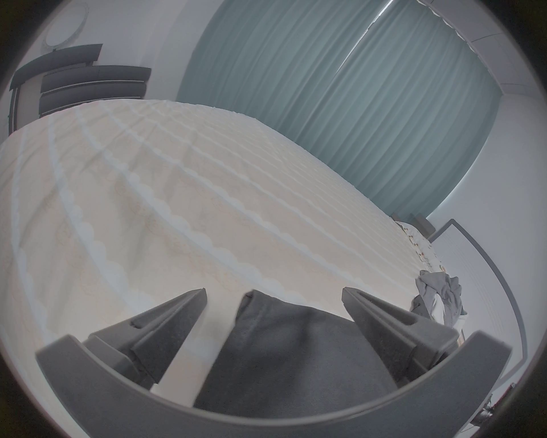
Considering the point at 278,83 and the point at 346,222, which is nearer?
the point at 346,222

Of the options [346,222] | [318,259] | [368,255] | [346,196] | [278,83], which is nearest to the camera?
[318,259]

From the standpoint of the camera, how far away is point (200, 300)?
0.086 m

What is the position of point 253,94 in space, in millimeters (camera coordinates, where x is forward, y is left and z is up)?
(1158, 187, 1198)

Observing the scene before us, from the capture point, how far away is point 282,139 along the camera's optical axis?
855 mm

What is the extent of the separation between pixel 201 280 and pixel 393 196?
1.751m

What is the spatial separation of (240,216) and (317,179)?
432mm

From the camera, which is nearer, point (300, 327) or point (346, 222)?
point (300, 327)

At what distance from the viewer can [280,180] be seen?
33.5cm

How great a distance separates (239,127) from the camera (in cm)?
55.3

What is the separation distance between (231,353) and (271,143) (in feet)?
2.126

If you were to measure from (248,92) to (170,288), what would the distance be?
1.679 m

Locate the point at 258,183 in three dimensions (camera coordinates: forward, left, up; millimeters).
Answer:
(274, 26, 66)

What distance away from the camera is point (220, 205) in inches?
7.15

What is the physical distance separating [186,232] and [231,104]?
167.6 cm

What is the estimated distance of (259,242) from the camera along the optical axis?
173mm

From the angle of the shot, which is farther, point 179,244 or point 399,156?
point 399,156

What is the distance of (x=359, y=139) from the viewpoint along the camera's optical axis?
1.108m

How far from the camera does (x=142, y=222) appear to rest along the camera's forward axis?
11.1cm

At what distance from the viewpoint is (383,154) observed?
1099mm

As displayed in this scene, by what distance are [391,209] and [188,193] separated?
1.804 metres

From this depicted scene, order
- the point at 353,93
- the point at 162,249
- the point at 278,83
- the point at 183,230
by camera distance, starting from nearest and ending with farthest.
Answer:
the point at 162,249
the point at 183,230
the point at 353,93
the point at 278,83

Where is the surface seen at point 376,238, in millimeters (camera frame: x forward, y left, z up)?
(438, -355, -67)
